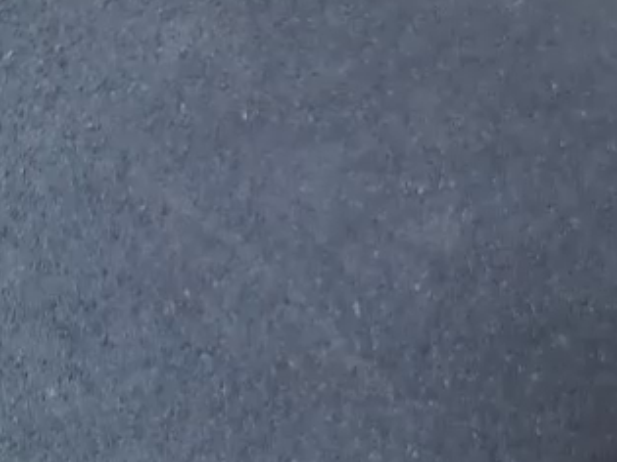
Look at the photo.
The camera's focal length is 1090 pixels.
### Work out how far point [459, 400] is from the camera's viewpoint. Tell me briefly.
26.5 centimeters or so.

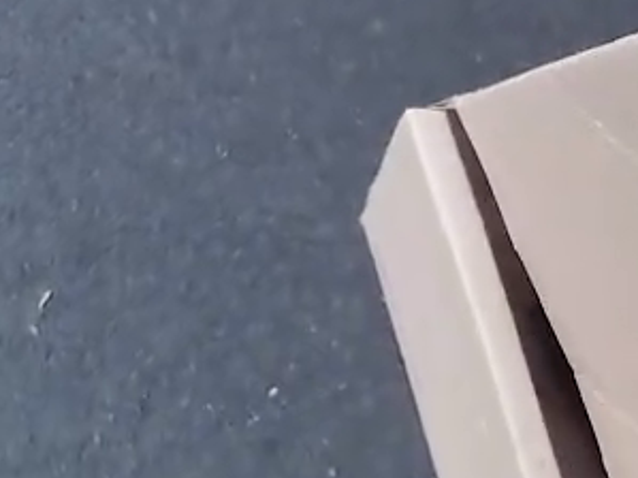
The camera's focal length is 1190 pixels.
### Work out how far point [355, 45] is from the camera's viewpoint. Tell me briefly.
27.8 centimeters or so.

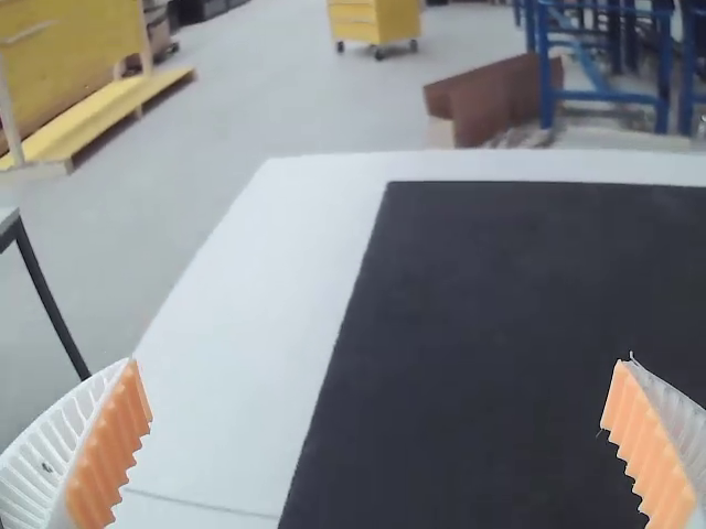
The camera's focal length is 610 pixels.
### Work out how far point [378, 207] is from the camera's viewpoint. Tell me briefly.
91.4 centimeters or so.

